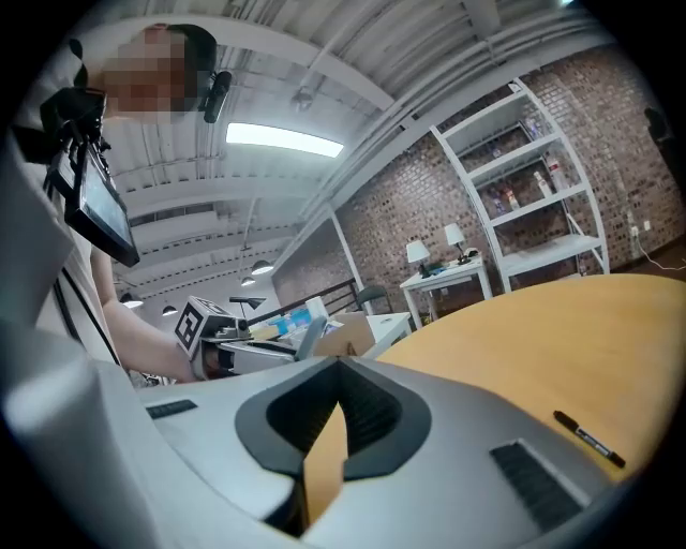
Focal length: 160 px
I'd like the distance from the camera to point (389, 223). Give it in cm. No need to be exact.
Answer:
225 centimeters
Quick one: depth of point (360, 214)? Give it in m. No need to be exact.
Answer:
2.55 meters
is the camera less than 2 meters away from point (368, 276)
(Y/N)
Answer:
N
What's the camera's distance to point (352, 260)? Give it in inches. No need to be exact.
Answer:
115 inches
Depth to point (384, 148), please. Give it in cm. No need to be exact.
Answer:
191 centimeters
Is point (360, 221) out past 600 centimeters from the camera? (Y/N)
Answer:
N
